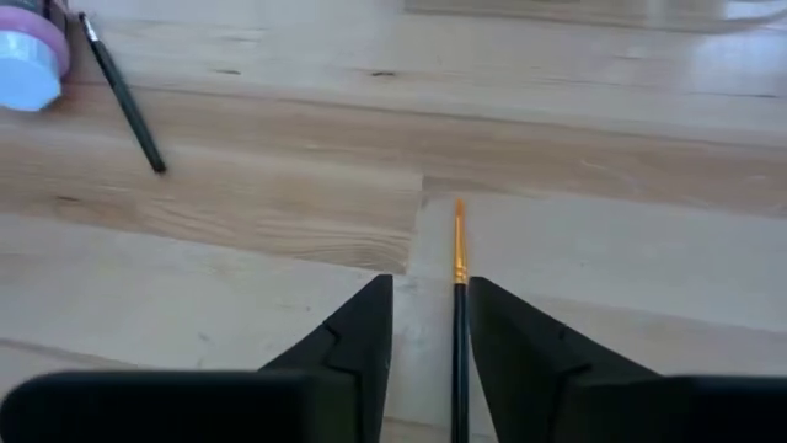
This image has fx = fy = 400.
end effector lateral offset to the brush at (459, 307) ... right 0.010 metres
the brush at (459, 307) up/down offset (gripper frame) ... down 0.013 metres
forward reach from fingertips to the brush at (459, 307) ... 0.013 metres
